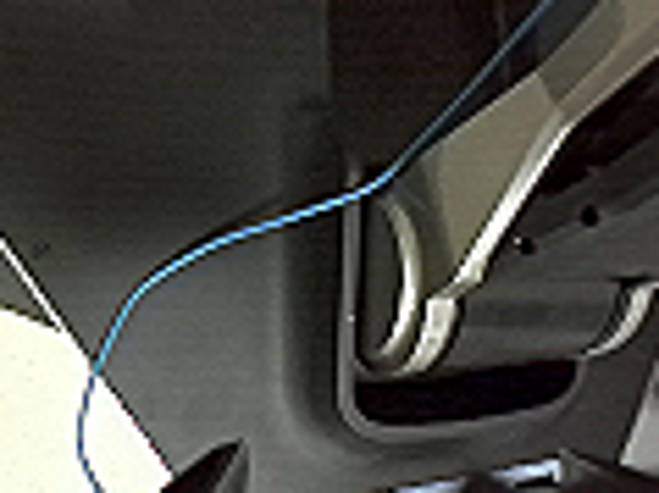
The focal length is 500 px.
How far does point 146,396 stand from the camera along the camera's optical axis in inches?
11.68

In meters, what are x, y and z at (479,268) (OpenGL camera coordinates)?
(0.078, -0.012, -0.264)

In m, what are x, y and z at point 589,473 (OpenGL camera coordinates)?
(0.053, -0.046, -0.103)

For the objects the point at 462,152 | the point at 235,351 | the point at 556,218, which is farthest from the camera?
the point at 235,351

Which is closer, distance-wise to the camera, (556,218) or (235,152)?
(556,218)

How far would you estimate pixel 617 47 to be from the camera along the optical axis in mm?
186

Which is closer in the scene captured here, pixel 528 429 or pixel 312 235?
pixel 312 235

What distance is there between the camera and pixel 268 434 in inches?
12.52

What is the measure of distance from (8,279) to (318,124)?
224 millimetres

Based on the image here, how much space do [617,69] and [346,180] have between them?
0.527 feet

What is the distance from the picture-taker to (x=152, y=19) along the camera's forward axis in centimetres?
31.4

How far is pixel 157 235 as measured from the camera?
0.302m

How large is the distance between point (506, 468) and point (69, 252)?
351mm

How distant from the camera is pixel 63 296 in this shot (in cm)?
28.3

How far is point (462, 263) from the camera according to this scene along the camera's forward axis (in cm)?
26.4

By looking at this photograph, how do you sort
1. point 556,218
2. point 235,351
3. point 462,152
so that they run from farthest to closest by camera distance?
point 235,351
point 462,152
point 556,218

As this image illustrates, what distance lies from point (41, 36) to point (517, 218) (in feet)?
0.939

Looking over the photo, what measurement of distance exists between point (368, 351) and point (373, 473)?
0.098 meters

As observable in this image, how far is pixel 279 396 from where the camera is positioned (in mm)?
319

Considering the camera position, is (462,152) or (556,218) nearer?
(556,218)

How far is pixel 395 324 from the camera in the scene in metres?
0.284

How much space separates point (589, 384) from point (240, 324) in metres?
0.312

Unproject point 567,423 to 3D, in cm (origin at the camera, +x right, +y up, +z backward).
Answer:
(19.7, -14.7, -42.1)
